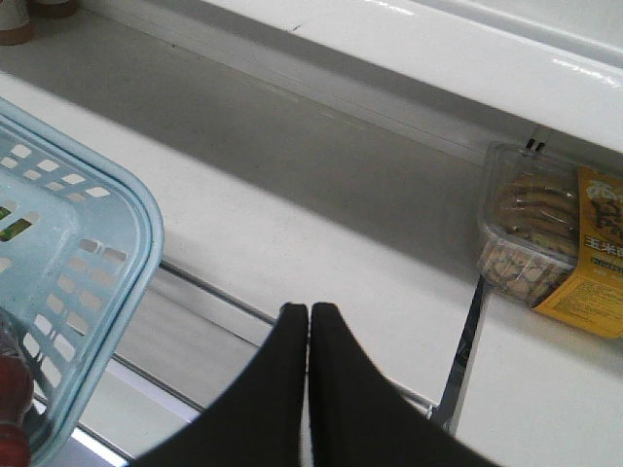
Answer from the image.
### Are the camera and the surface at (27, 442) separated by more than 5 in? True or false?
True.

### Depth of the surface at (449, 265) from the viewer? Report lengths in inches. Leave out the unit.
19.6

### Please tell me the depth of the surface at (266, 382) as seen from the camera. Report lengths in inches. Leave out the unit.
3.2

